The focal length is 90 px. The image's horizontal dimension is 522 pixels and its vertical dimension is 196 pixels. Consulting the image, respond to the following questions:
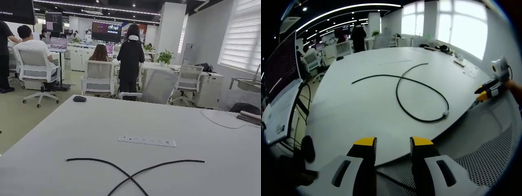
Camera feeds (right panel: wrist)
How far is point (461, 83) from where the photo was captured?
0.46 meters

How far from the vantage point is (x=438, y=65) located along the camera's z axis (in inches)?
25.39

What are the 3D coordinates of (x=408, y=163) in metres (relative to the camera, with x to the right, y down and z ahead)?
(0.040, 0.165, 0.170)

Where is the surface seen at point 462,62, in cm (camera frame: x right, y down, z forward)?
(110.2, -58.4, 94.9)

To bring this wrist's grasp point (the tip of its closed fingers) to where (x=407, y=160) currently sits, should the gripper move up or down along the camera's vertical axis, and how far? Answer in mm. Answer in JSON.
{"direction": "down", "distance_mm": 100}

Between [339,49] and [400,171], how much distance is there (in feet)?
8.48

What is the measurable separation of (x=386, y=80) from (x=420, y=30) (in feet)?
11.10

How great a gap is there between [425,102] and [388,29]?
572.1 centimetres

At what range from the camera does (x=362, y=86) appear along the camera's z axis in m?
0.40

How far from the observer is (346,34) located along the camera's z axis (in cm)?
209.4

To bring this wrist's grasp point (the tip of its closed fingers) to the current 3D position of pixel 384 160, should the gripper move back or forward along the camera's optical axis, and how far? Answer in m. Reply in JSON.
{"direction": "forward", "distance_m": 0.062}

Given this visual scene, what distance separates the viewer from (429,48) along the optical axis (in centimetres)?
119.4

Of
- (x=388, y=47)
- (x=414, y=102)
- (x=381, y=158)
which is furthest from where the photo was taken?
(x=388, y=47)

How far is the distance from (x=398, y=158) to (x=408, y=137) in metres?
0.07

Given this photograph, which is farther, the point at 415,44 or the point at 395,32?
the point at 395,32

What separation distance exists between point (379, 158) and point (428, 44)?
1.95 m

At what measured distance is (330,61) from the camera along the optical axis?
3133mm

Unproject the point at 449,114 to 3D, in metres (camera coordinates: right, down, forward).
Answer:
(0.218, 0.062, 0.280)

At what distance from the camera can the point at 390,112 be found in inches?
11.52

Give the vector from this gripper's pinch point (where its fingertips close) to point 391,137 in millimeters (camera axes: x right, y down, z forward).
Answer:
(-9, 52, 111)

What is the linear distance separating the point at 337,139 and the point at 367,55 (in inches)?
33.78

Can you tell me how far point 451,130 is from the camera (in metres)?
0.23

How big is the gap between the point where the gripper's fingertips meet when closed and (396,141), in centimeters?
11.9

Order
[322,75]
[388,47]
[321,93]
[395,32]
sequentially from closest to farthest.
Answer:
[321,93]
[388,47]
[322,75]
[395,32]

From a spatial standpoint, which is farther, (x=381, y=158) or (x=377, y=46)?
(x=377, y=46)

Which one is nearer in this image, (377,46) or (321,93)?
(321,93)

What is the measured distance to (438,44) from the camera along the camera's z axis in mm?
2049
